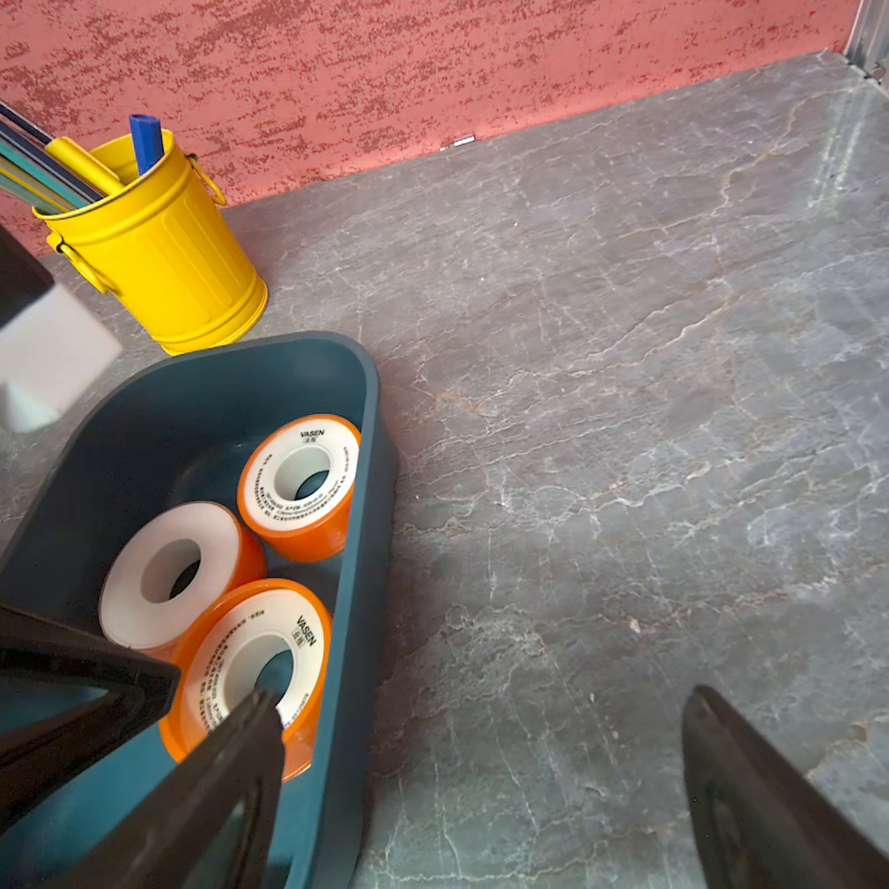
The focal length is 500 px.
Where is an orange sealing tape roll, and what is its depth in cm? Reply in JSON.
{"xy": [313, 446], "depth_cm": 26.8}
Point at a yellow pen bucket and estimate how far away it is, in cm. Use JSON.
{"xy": [150, 242], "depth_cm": 31.5}
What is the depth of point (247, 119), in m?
0.490
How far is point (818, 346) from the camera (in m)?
0.269
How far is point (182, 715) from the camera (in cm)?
20.0
